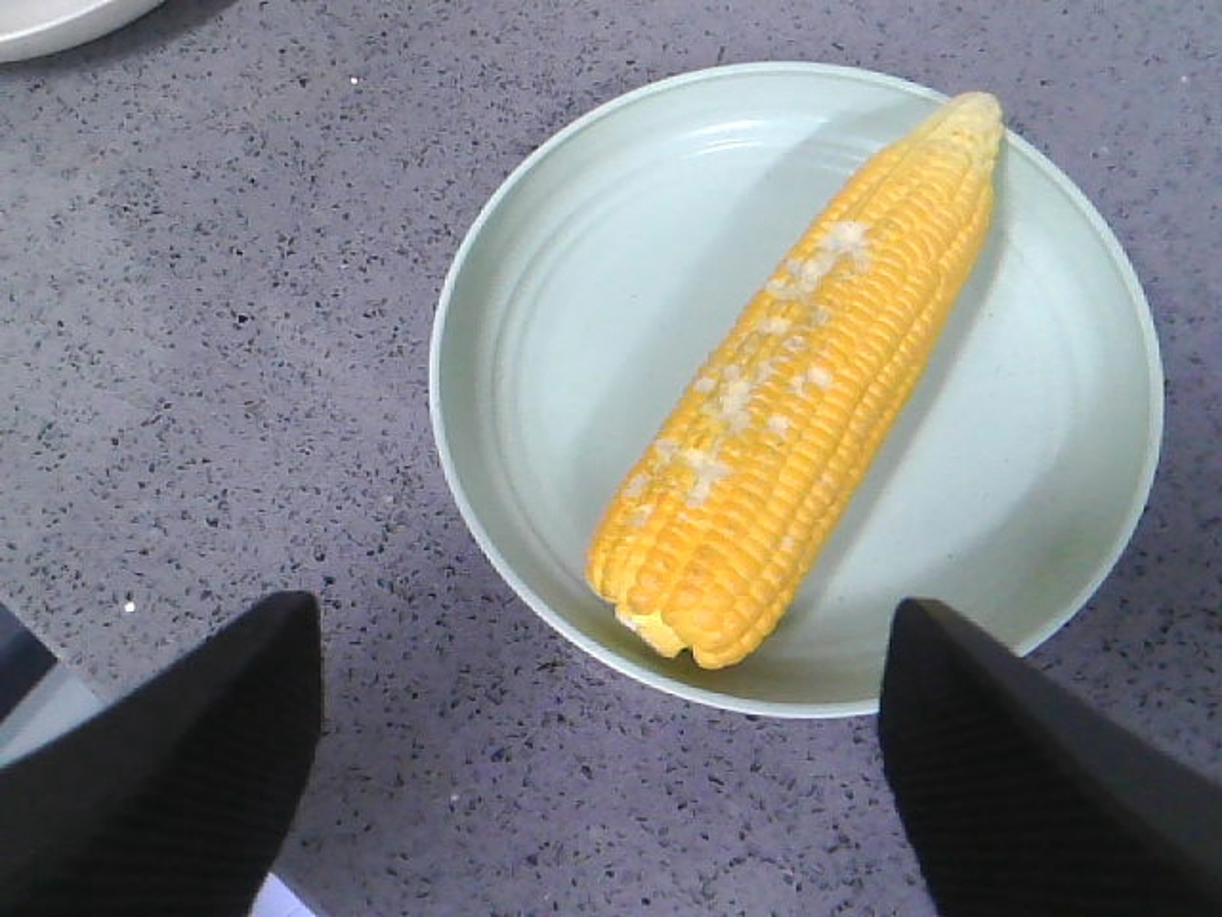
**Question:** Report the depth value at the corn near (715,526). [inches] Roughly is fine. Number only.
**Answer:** 9

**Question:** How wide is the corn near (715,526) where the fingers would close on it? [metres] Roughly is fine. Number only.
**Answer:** 0.05

